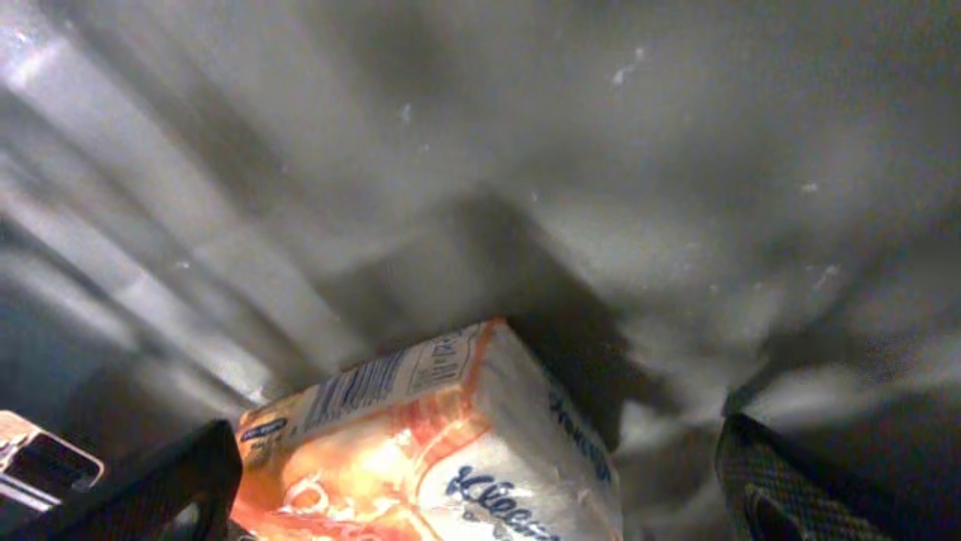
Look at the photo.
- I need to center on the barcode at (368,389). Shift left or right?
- With the gripper as reference, the barcode at (368,389) sits to the left.
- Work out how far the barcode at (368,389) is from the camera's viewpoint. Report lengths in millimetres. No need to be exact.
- In this image, the depth of the barcode at (368,389) is roughly 87 millimetres.
